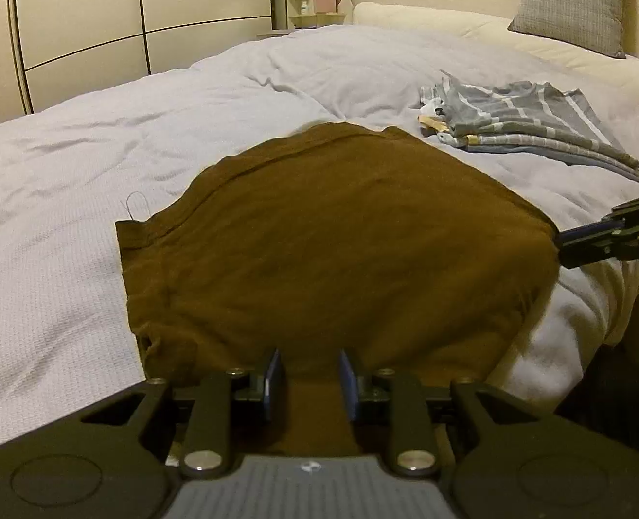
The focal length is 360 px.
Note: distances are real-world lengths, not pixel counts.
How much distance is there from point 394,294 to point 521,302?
0.242 ft

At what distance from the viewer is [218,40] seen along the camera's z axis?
2118mm

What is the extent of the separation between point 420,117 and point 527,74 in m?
0.501

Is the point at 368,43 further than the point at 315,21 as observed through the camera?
No

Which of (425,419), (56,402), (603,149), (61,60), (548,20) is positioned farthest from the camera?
(61,60)

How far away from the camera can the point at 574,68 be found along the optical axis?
75.8 centimetres

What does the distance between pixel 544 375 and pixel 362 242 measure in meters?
0.135

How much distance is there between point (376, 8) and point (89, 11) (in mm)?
1681

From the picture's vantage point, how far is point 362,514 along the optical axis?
0.046m

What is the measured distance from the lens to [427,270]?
17.1 cm

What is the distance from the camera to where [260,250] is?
0.184 m

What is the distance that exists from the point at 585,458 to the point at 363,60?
74.3cm

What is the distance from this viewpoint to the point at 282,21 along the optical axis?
2.269 m

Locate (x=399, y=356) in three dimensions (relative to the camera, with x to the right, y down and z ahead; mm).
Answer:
(35, 42, 151)

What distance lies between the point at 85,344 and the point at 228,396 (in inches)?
4.91

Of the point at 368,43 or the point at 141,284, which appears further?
the point at 368,43

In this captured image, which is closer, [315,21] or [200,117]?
[200,117]

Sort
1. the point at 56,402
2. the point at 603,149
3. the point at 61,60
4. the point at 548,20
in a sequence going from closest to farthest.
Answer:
1. the point at 56,402
2. the point at 603,149
3. the point at 548,20
4. the point at 61,60

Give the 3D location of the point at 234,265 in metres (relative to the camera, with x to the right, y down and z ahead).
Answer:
(-0.043, 0.003, 0.181)

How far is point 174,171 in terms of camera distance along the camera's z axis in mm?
382

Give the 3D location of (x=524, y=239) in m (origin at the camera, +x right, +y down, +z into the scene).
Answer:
(0.118, -0.013, 0.184)

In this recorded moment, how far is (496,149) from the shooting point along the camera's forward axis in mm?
368

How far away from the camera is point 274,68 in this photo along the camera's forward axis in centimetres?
78.2
